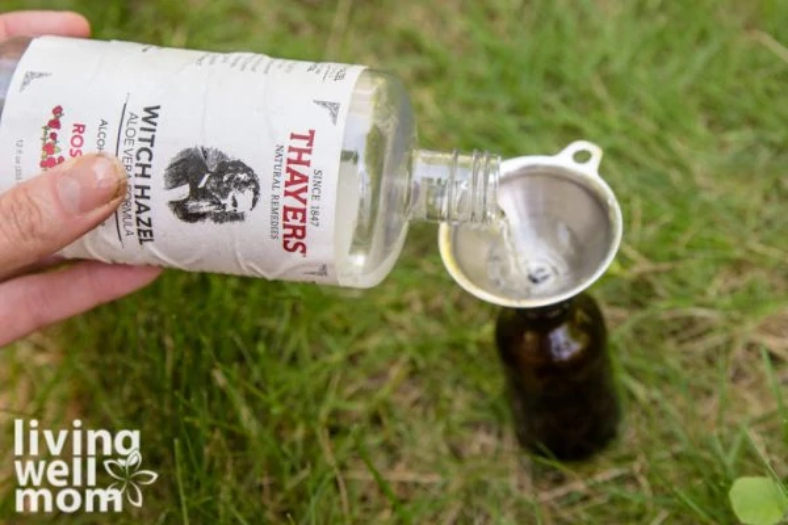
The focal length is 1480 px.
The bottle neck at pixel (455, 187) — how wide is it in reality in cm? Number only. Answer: 2.2
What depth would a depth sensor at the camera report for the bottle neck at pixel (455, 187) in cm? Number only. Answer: 47.3
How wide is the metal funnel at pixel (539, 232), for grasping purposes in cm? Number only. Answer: 5.9
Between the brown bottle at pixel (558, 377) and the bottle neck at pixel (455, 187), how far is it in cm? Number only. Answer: 7.9
